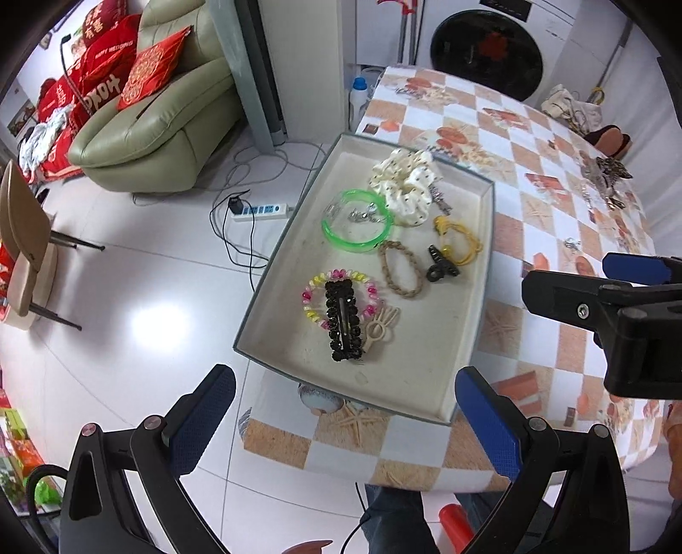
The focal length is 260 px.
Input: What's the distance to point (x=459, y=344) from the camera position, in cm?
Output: It's about 25.1 centimetres away.
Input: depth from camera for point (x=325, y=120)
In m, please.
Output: Somewhere near 0.935 metres.
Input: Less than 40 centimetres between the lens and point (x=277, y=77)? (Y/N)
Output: N
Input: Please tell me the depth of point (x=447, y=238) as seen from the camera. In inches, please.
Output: It's about 11.2 inches away.
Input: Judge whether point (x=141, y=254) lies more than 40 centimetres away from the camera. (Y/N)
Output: Y
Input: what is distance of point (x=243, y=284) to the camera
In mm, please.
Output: The camera is 873 millimetres from point (x=243, y=284).
